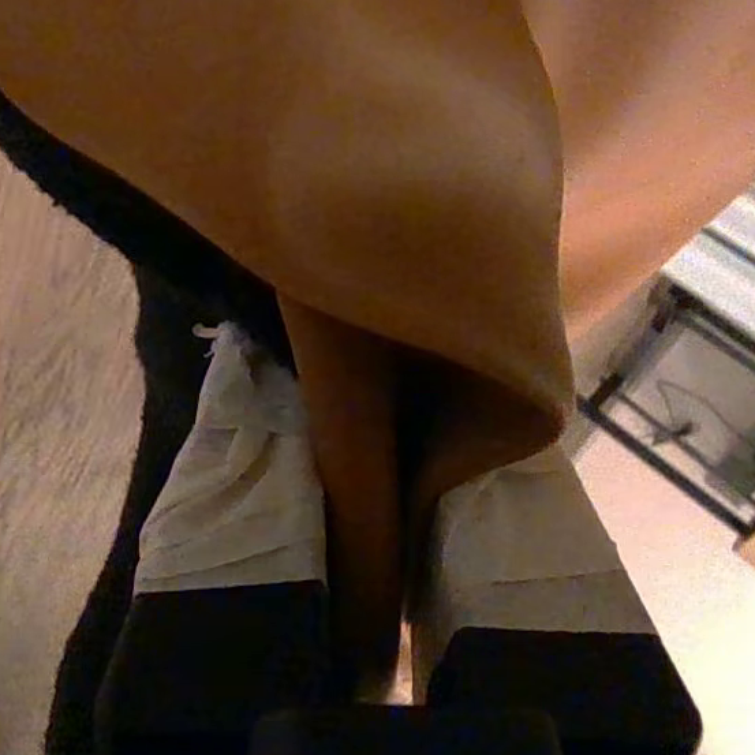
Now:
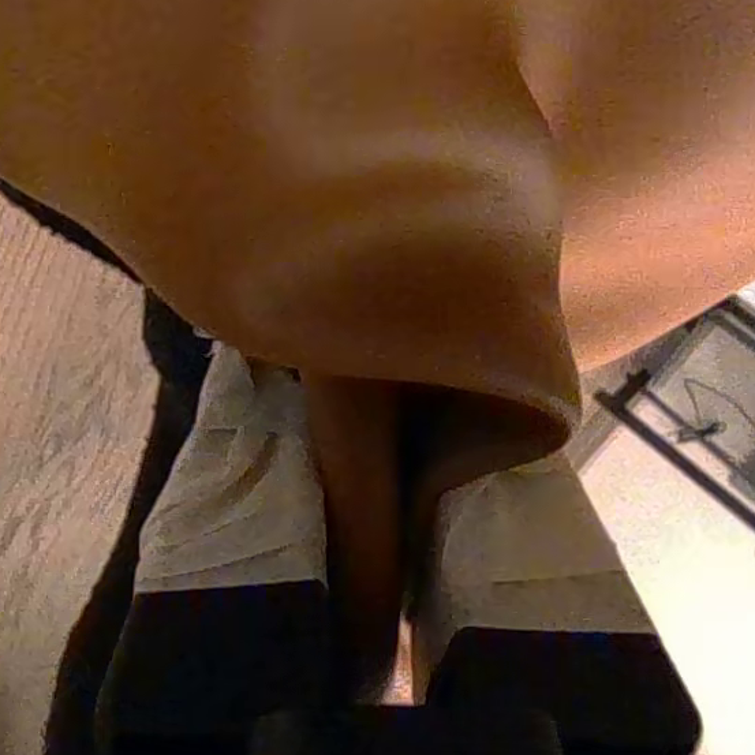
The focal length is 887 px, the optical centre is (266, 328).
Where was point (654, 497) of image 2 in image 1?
[633, 498]
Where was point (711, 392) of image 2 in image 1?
[684, 393]
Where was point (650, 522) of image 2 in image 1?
[631, 522]
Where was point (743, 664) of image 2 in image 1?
[725, 661]
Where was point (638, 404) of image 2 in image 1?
[612, 408]
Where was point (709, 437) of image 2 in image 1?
[683, 438]
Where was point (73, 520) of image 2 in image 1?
[40, 503]
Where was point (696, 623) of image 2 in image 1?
[678, 622]
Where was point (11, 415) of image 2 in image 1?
out of view
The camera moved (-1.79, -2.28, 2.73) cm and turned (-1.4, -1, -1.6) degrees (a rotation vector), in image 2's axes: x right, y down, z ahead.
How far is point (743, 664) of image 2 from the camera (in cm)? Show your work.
Match in image 1: (725, 661)
Lens distortion: small
Without the rotation = (725, 661) rotated by (1.4, 1, 1.6) degrees = (731, 652)
Disparity in x = 731 − 743 = -12 px
Pixels from centre = 731 − 266 = 465 px
Depth = (focal length × move right − pixels from centre × move ahead) / disparity = (887 × (-1.79) − 465 × 2.73) / (-12) = (-1587.73 − 1269.45) / (-12) = -2857.18 / (-12) = 238.1 cm
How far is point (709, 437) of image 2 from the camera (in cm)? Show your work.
Match in image 1: (683, 438)
Lens distortion: small
Without the rotation = (683, 438) rotated by (1.4, 1, 1.6) degrees = (698, 429)
Disparity in x = 698 − 709 = -11 px
Pixels from centre = 698 − 266 = 432 px
Depth = (focal length × move right − pixels from centre × move ahead) / disparity = (887 × (-1.79) − 432 × 2.73) / (-11) = (-1587.73 − 1179.36) / (-11) = -2767.09 / (-11) = 251.6 cm
